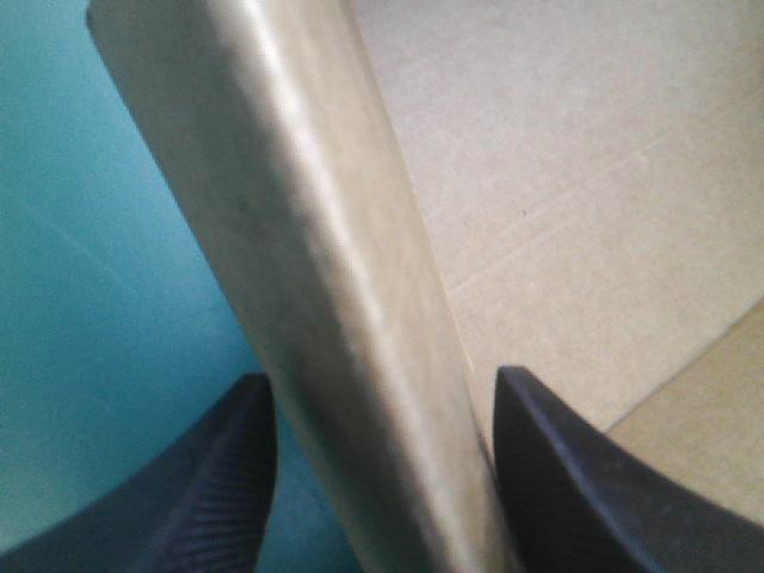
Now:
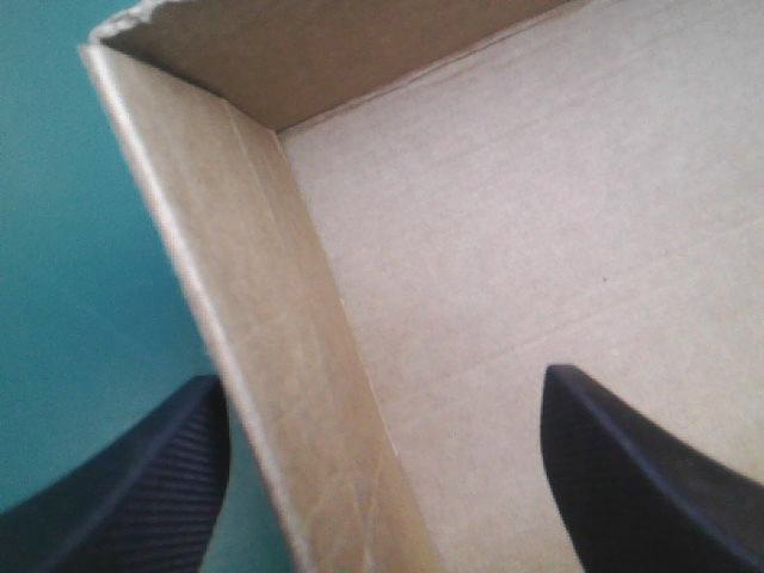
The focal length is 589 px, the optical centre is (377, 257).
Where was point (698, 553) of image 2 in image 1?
on the gripper
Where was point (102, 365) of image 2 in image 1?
[83, 284]
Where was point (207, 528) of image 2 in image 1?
on the gripper
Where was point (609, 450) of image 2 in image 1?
on the gripper
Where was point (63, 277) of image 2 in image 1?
[57, 217]
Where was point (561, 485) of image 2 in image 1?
on the gripper
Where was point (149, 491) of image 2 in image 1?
on the gripper
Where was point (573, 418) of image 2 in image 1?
on the gripper
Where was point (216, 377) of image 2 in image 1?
on the gripper
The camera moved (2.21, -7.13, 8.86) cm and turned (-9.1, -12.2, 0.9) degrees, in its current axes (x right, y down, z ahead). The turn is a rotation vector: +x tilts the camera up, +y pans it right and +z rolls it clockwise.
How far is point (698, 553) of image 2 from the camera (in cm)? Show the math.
Same point in image 1: it moves with the camera, so can't triangulate
Estimated depth: about 6.4 cm
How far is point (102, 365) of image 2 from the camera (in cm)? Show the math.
Same point in image 1: (83, 284)
Lens distortion: small
Without the rotation = (83, 284) rotated by (9.1, 12.2, -0.9) degrees = (226, 195)
Shift in y = 195 - 365 = -170 px
Pixels from centre = 195 - 257 = -62 px
Depth = (focal length * move down - pixels from centre * move ahead) / shift = (589 * (-7.13) - (-62) * 8.86) / (-170) = (-4199.57 - (-549.32)) / (-170) = -3650.25 / (-170) = 21.5 cm
